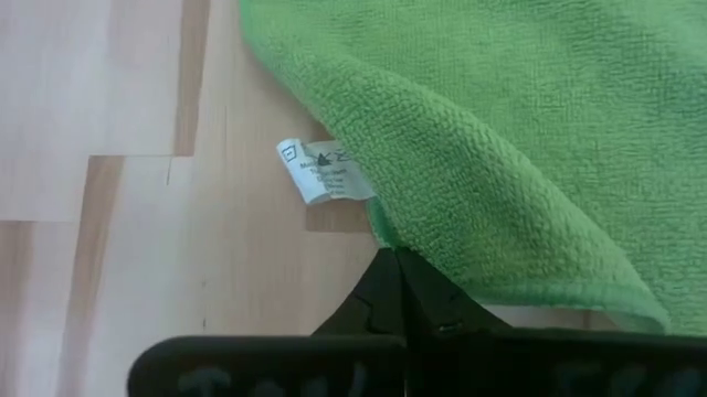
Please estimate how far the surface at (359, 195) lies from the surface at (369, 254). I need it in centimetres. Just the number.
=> 1.9
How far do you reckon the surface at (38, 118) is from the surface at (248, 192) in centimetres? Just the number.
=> 9.4
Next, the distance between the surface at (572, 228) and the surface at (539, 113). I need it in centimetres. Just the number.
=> 4.0
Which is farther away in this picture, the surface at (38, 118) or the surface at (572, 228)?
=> surface at (38, 118)
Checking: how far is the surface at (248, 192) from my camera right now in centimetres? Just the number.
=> 12.4
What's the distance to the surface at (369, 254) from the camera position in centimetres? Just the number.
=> 11.6
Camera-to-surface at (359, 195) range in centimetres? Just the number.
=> 11.6
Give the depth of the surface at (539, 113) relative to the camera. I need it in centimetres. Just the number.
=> 11.5
